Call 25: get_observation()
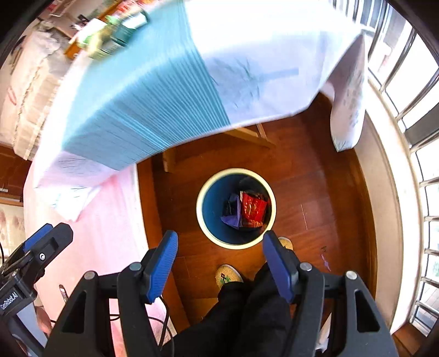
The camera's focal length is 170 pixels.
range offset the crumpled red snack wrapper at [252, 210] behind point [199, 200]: 119 mm
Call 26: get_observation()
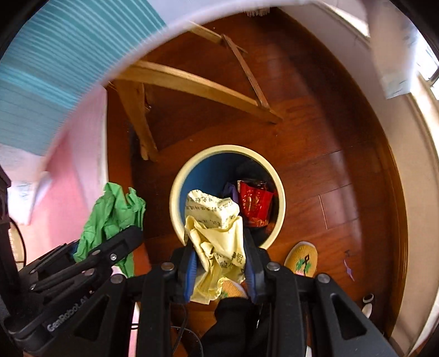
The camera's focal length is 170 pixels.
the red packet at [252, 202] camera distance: 486 mm
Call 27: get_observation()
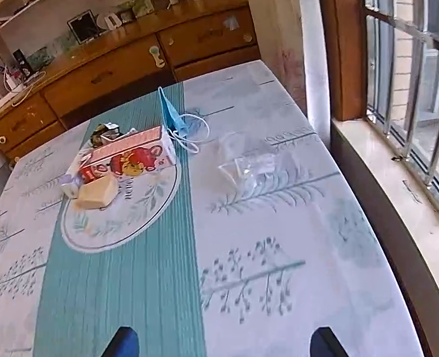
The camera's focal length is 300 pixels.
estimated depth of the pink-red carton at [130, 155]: 399 mm
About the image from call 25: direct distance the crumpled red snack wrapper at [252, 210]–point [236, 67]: 558 mm
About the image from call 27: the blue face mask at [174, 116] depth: 459 mm
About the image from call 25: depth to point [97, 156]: 207 mm
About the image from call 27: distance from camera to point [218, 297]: 262 mm
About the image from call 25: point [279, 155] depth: 701 mm
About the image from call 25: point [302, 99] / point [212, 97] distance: 120 mm
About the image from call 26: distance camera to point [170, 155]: 666 mm
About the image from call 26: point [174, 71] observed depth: 255 mm
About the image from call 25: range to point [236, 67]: 127 mm
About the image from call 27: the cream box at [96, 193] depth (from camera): 397 mm
